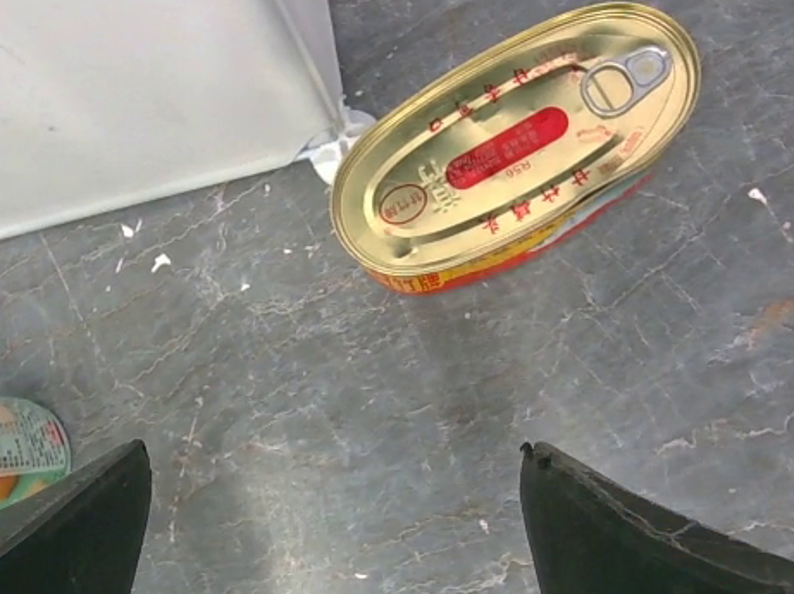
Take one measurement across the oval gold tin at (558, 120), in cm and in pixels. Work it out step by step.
Actual size ≈ 14.7 cm
Edges: (351, 254), (689, 37)
Size in pixels = sqrt((689 - 351)^2 + (254 - 37)^2) = 402 px
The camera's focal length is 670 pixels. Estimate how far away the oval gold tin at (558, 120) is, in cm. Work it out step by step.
Distance from the camera = focal length * actual size / size in pixels = 670 * 14.7 / 402 = 24.5 cm
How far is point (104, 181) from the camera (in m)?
0.303
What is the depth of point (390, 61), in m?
0.312
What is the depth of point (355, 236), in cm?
27.0
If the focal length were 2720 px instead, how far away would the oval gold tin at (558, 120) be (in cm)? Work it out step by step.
Distance from the camera = focal length * actual size / size in pixels = 2720 * 14.7 / 402 = 99.5 cm
